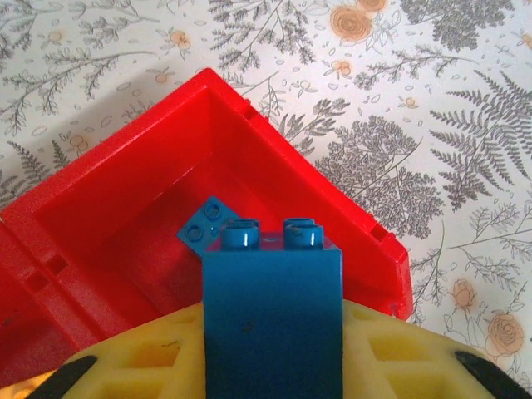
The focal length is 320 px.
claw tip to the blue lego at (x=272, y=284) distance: 0.026 meters
